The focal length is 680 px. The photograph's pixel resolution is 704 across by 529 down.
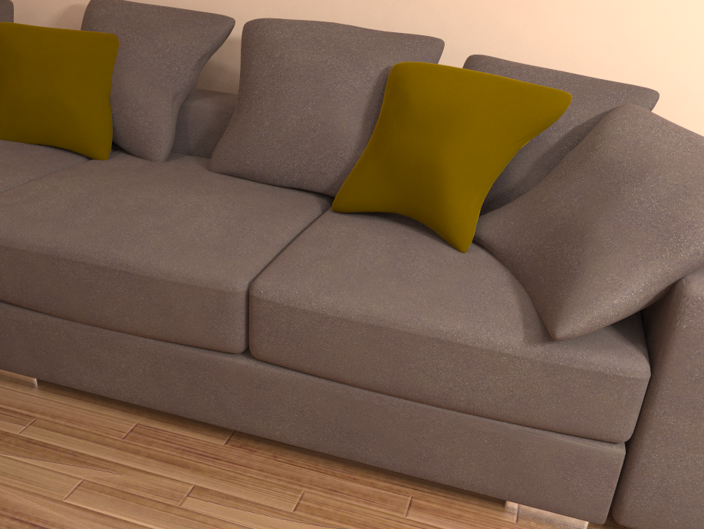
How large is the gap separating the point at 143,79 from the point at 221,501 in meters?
1.64

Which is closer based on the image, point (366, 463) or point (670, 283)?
point (670, 283)

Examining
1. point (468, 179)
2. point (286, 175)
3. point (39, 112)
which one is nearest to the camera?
point (468, 179)

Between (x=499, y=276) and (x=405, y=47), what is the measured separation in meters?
0.98

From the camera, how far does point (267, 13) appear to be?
297 centimetres

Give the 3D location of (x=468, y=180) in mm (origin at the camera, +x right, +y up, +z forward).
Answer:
(340, 245, 1979)

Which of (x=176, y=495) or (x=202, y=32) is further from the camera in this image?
(x=202, y=32)

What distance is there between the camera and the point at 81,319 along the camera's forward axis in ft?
6.56

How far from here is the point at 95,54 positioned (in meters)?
2.65

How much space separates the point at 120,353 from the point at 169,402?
206 mm

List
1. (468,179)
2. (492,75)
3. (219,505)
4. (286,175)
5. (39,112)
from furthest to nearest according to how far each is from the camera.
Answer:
(39,112) > (286,175) > (492,75) > (468,179) > (219,505)

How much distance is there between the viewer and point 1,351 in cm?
216

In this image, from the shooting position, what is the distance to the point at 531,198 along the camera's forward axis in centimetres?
194

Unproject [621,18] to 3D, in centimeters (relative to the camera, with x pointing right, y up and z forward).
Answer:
(103, 94, 257)

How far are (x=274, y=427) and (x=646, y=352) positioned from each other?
102cm

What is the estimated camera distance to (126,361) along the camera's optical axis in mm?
2023

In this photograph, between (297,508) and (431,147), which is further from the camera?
(431,147)

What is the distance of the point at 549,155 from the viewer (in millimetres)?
2105

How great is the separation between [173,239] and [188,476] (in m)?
0.66

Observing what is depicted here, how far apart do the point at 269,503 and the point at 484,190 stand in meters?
1.06

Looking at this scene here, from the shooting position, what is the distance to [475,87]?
2.06 m

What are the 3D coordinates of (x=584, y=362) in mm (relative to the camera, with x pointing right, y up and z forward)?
(548, -231, 1594)

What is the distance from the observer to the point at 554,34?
2665 mm
